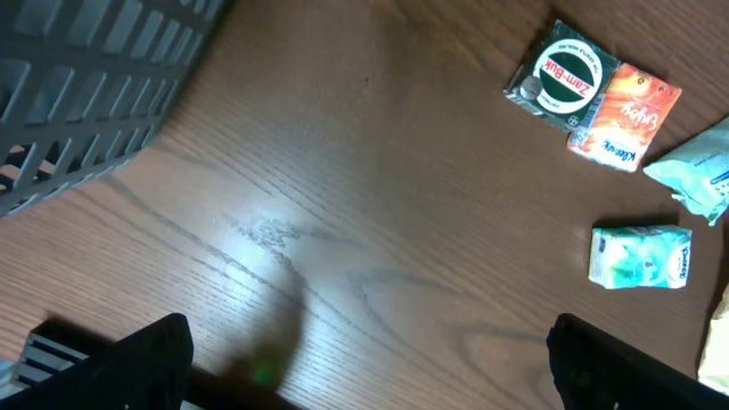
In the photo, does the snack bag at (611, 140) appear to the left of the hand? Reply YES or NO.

NO

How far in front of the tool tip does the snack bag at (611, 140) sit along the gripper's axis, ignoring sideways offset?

0.22 metres

